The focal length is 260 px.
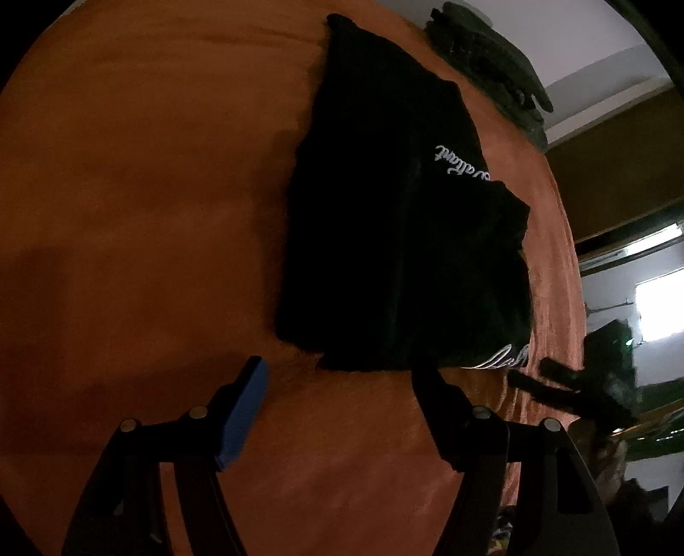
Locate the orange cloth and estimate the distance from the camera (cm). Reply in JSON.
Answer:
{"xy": [150, 192], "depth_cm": 11.5}

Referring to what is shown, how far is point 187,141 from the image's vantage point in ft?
0.423

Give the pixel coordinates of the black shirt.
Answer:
(398, 239)

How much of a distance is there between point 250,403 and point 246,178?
130 millimetres

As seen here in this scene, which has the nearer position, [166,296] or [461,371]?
[166,296]

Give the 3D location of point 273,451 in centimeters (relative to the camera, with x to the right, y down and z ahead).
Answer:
(-3.9, 9.5, 12.9)

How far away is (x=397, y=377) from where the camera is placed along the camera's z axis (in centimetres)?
18.2

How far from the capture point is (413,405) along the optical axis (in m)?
0.185

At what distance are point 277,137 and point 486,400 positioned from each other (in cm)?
31.5

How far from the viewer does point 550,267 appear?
0.393m

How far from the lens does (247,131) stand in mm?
152

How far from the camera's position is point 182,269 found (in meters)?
0.122

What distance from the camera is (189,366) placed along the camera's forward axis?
11.5 cm

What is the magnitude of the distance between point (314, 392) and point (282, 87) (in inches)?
9.36

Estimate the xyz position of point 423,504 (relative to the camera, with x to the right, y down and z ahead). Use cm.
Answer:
(7.5, 19.6, 17.0)

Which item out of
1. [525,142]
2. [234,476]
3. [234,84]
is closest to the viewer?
[234,476]

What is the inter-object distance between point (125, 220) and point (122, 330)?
0.060m

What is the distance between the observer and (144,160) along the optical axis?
0.113 metres

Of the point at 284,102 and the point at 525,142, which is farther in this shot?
the point at 525,142
